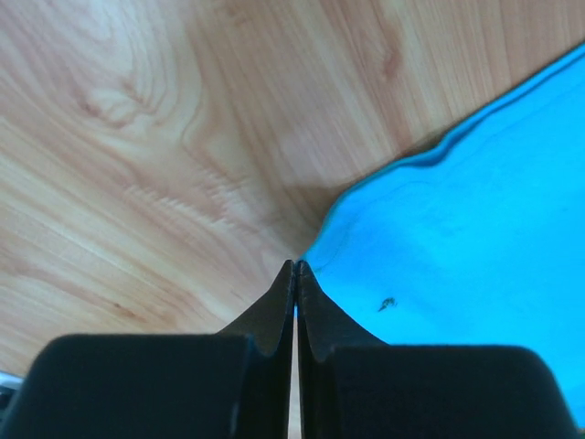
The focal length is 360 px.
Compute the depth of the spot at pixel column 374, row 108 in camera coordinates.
142 mm
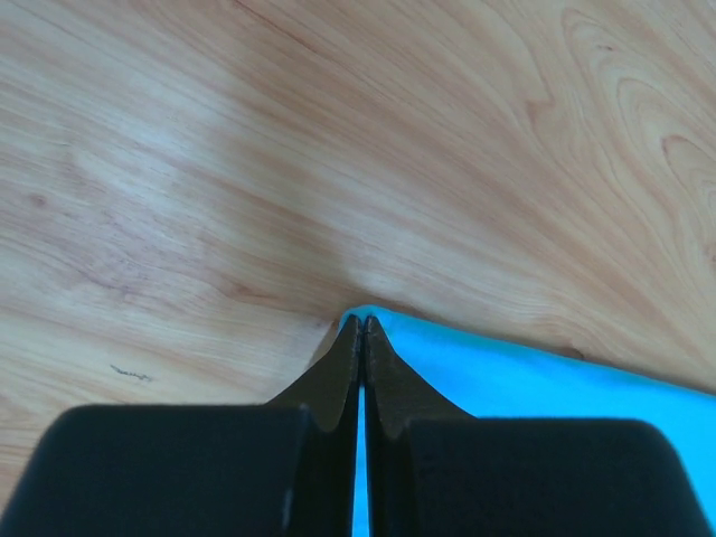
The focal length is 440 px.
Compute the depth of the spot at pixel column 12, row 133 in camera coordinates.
111 mm
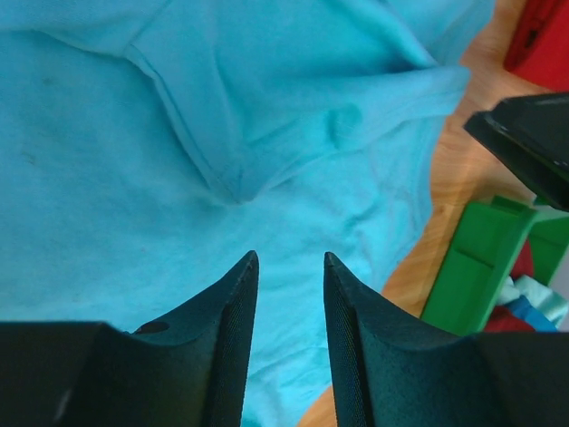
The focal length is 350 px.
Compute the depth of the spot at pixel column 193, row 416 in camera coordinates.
63 mm
